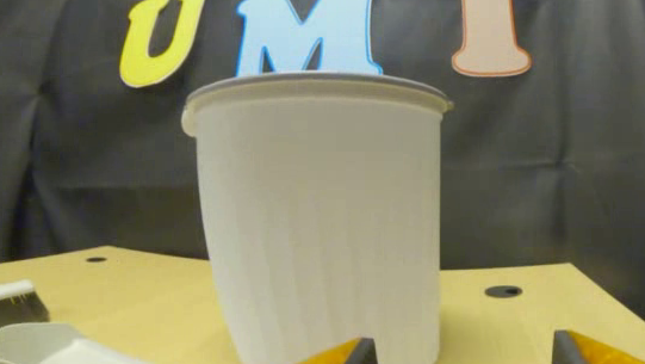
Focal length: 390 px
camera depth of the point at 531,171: 73 cm
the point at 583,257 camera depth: 67 cm
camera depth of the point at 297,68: 89 cm
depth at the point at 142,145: 103 cm
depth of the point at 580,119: 69 cm
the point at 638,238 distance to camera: 60 cm
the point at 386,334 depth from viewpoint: 29 cm
